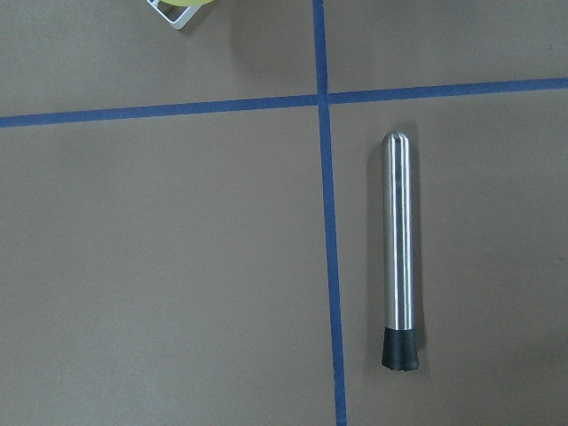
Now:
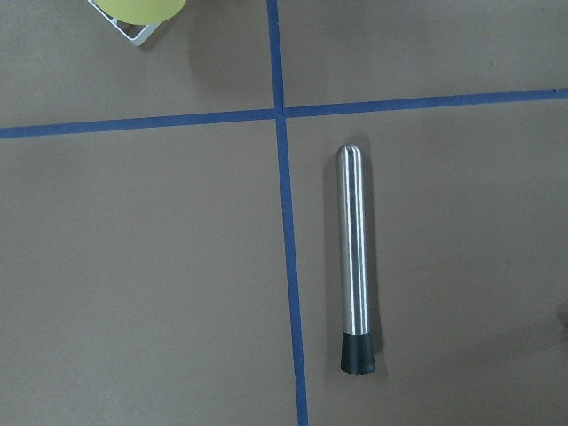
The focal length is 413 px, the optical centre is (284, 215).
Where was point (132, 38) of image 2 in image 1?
[173, 21]
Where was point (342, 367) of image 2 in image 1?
[383, 363]
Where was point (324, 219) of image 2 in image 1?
[367, 210]
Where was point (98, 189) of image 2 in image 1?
[138, 176]
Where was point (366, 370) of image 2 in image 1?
[410, 367]
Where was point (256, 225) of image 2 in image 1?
[296, 216]
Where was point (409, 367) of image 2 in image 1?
[453, 365]
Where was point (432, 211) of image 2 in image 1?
[482, 204]
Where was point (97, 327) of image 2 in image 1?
[135, 314]
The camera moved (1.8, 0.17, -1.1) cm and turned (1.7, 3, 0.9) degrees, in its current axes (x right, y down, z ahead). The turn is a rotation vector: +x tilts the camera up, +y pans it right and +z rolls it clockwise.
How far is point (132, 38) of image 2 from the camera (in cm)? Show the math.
Match in image 1: (173, 21)
Lens distortion: small
Corrected for the turn = (173, 21) rotated by (-1.7, -3, -0.9) degrees = (148, 35)
Disparity in x = 148 - 132 = 16 px
Pixels from centre = 148 - 284 = -136 px
Depth = (focal length * move right - pixels from centre * move ahead) / disparity = (413 * 1.8 - (-136) * (-1.1)) / 16 = (743.4 - 149.6) / 16 = 593.8 / 16 = 37.1 cm
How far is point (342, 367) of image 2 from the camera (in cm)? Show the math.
Match in image 1: (383, 363)
Lens distortion: small
Corrected for the turn = (383, 363) rotated by (-1.7, -3, -0.9) degrees = (364, 374)
Disparity in x = 364 - 342 = 22 px
Pixels from centre = 364 - 284 = 80 px
Depth = (focal length * move right - pixels from centre * move ahead) / disparity = (413 * 1.8 - 80 * (-1.1)) / 22 = (743.4 - (-88)) / 22 = 831.4 / 22 = 37.8 cm
